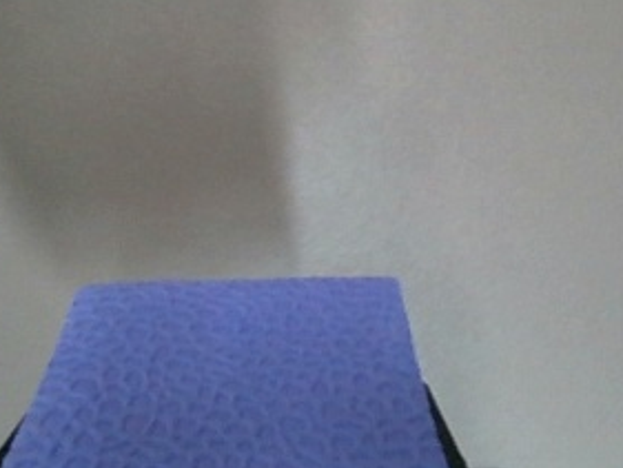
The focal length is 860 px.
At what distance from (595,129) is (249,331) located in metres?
0.14

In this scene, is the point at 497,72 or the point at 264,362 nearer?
the point at 264,362

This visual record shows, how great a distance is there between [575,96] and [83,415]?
16.2cm

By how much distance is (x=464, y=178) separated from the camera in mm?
236

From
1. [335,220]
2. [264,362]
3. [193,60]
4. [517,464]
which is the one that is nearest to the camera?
[264,362]

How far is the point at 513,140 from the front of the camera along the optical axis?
23.4 cm

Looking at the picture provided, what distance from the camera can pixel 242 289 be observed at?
154 millimetres

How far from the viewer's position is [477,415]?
0.27 meters

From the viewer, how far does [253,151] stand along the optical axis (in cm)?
22.5

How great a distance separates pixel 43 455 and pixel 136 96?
4.59 inches

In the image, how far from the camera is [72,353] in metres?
0.14

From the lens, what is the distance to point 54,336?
0.778ft

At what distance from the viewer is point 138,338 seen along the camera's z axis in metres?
0.14

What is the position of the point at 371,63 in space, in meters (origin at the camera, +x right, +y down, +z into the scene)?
(0.016, -0.045, 0.221)

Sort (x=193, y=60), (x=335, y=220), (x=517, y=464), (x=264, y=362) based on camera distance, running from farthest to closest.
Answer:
(x=517, y=464), (x=335, y=220), (x=193, y=60), (x=264, y=362)

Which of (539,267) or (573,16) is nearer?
(573,16)

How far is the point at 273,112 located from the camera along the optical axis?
0.22 meters

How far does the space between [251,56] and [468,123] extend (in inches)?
2.42

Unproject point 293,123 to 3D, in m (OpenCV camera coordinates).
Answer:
(-0.005, -0.029, 0.224)

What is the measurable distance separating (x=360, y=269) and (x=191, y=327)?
0.10 m

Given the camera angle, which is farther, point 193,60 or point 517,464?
point 517,464

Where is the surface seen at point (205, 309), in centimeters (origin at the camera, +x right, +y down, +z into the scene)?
(-1.8, 1.2, 14.8)
